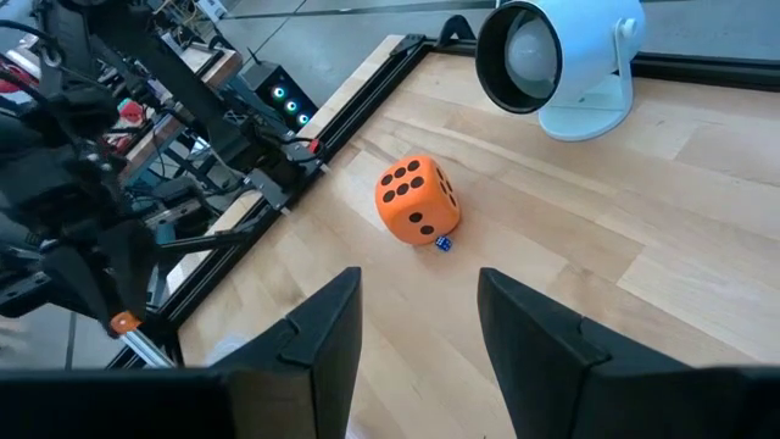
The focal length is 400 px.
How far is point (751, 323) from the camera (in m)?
0.29
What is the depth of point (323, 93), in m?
3.10
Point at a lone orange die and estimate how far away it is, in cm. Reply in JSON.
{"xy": [418, 199], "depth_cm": 44.8}
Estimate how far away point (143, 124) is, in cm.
183.3
